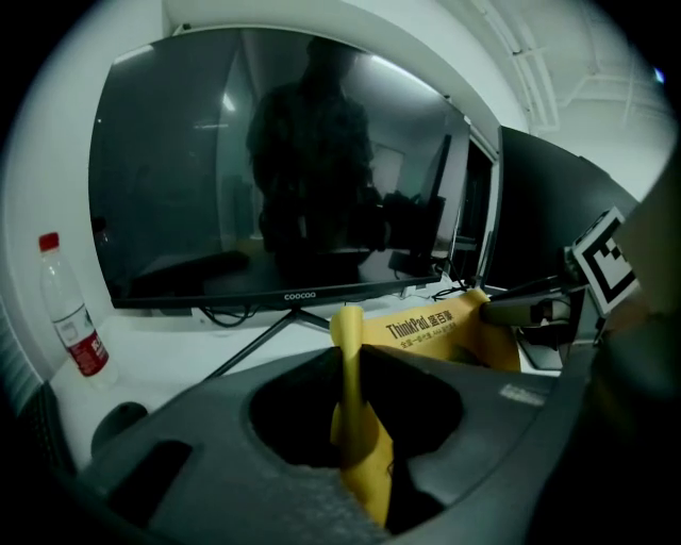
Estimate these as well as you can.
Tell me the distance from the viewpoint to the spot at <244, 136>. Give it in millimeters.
The spot at <244, 136> sits 120 mm from the camera.
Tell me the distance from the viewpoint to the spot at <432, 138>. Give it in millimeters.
The spot at <432, 138> sits 193 mm from the camera.
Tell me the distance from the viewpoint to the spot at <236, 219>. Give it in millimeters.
The spot at <236, 219> sits 152 mm from the camera.
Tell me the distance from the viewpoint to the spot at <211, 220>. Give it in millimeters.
The spot at <211, 220> sits 141 mm from the camera.
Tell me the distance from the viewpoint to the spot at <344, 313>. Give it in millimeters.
The spot at <344, 313> sits 113 mm from the camera.
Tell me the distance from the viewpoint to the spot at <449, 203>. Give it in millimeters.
The spot at <449, 203> sits 259 mm from the camera.
